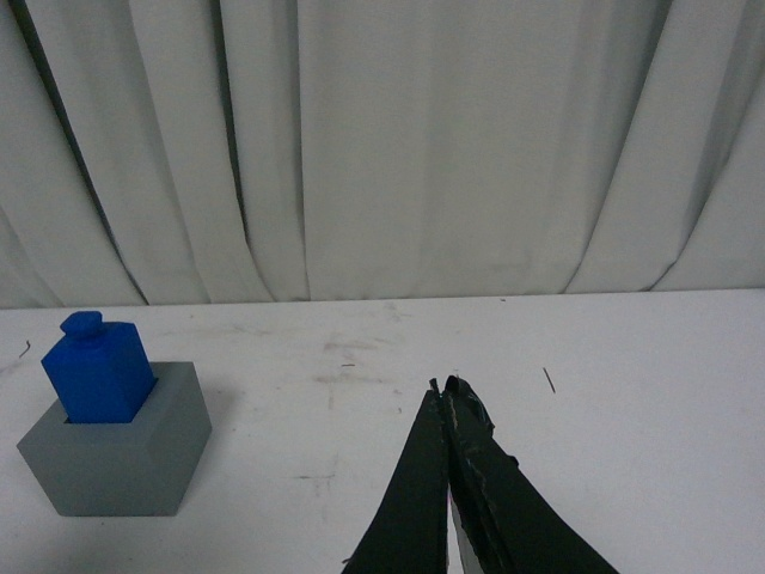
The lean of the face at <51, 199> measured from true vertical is 8 degrees.
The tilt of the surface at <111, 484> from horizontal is 90 degrees.
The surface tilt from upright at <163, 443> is 1 degree.
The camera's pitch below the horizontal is 30 degrees.
